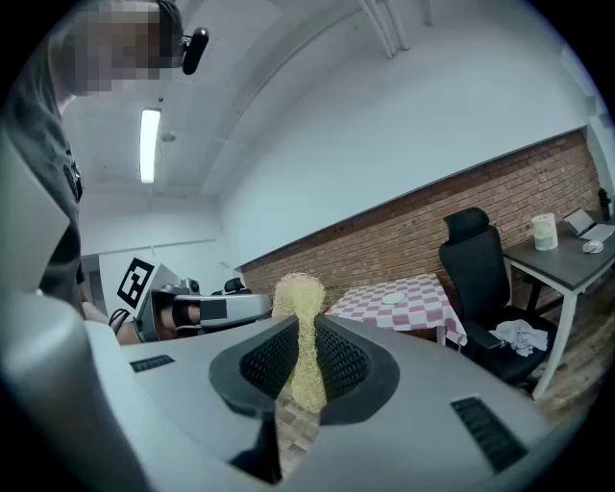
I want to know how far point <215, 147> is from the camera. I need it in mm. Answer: I'd say 1768 mm.
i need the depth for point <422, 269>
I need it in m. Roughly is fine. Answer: Somewhere near 1.03 m.
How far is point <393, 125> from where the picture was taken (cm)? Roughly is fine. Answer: Looks like 88 cm.
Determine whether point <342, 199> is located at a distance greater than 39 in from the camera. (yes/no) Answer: Yes
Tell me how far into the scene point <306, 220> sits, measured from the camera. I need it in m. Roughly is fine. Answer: Looks like 1.55 m.
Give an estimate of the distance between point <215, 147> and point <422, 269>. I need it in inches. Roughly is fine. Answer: ~119 in
